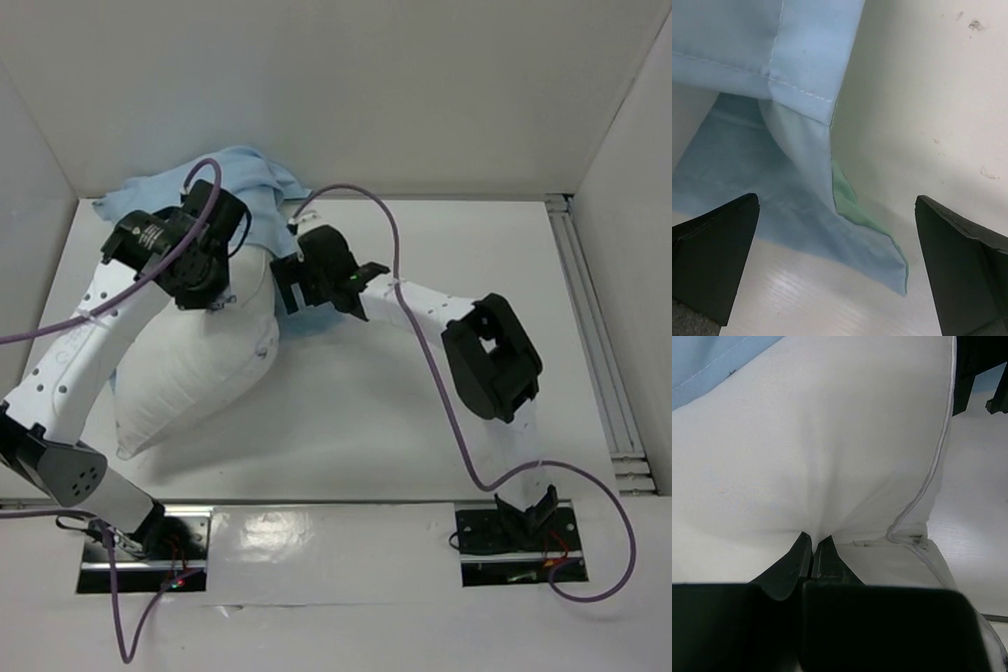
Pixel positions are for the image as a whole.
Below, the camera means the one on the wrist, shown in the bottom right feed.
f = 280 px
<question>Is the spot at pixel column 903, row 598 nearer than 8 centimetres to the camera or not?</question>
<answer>Yes.</answer>
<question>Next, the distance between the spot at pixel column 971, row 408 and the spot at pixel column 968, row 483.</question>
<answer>10.2 centimetres.</answer>
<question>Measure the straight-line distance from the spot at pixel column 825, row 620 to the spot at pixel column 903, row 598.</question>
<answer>1.0 centimetres.</answer>
